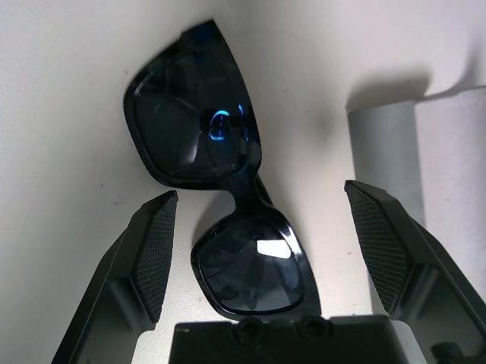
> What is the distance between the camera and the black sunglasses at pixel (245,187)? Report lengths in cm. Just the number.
13.6
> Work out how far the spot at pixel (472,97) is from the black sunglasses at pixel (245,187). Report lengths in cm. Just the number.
14.4
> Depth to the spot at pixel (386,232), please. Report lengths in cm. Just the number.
9.2
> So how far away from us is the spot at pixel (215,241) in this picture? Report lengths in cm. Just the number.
13.7
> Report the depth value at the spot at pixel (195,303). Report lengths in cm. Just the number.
14.9
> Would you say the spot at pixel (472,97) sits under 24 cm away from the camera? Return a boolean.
true
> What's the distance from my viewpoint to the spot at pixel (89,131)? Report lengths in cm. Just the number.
12.5
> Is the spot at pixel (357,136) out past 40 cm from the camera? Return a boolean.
false
